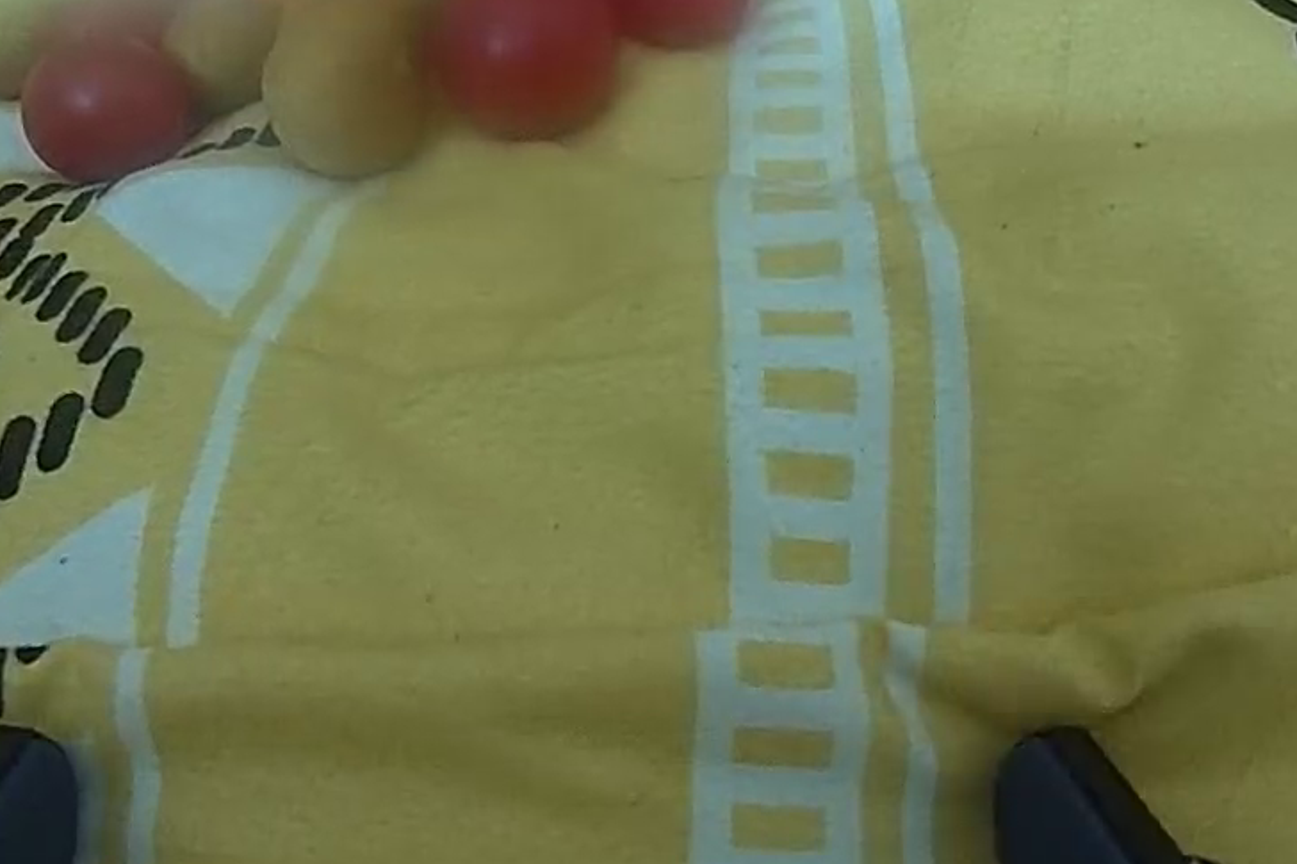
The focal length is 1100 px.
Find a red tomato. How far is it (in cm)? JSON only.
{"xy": [528, 43], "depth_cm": 15.0}
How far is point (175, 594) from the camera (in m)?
0.109
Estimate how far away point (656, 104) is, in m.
0.156
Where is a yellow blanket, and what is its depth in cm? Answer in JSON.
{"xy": [1290, 260], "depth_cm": 10.3}
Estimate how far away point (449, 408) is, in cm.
12.0
